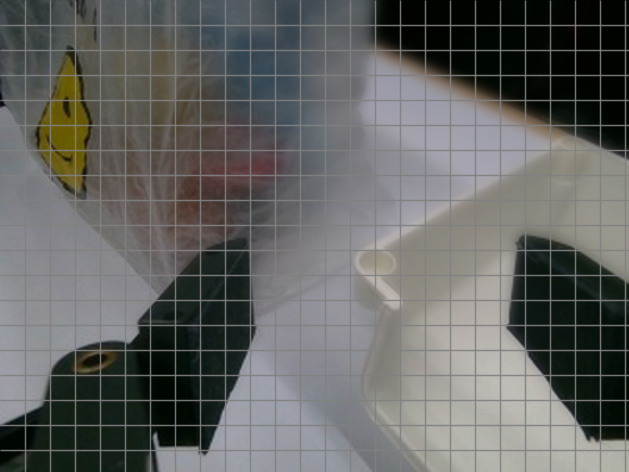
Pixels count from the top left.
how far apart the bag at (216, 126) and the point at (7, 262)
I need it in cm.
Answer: 22.5 centimetres
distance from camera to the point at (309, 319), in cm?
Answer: 27.0 centimetres
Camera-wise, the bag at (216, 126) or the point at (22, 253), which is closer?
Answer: the bag at (216, 126)
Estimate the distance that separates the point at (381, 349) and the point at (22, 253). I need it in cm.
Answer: 27.1 centimetres
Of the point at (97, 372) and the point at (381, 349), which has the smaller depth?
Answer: the point at (97, 372)
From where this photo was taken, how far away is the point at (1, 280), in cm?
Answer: 30.1 centimetres
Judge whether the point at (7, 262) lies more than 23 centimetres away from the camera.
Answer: yes
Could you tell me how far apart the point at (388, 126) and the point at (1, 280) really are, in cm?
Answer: 35.0 centimetres
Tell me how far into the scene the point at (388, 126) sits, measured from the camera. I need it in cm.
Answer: 44.3 centimetres
